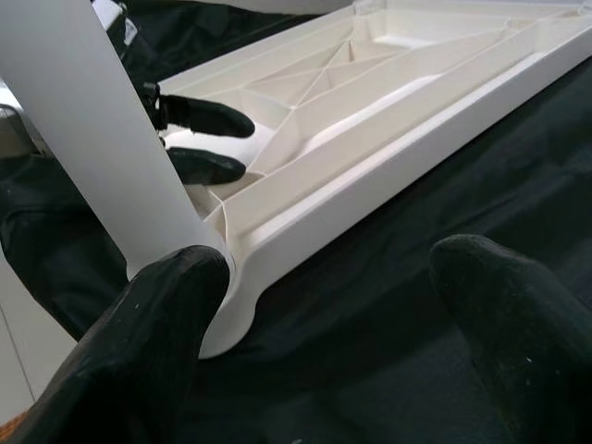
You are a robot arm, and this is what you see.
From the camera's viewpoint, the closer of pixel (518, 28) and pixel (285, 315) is pixel (285, 315).
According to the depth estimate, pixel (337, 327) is 181 mm from the camera.
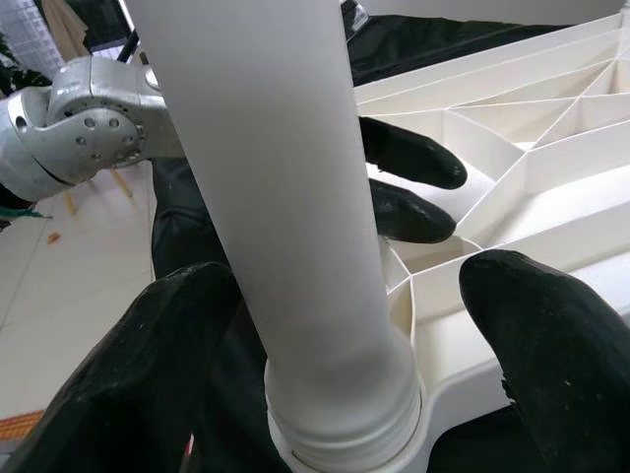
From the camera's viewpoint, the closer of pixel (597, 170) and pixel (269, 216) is pixel (269, 216).
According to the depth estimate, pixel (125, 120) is 227 mm from the camera.
